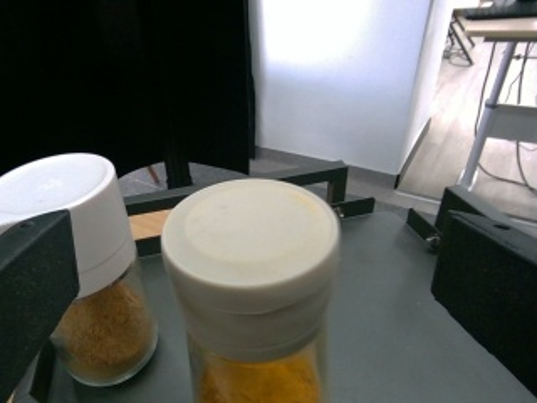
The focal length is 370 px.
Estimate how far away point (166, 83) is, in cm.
139.8
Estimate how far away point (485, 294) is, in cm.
7.6
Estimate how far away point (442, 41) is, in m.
1.826
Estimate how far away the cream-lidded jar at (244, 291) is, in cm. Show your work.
Physical size ≈ 4.3 cm
Endpoints: (175, 291), (329, 291)
Apparent size = 329 - 175 = 154 px
Depth = focal length * physical size / apparent size = 370 * 4.3 / 154 = 10.3 cm
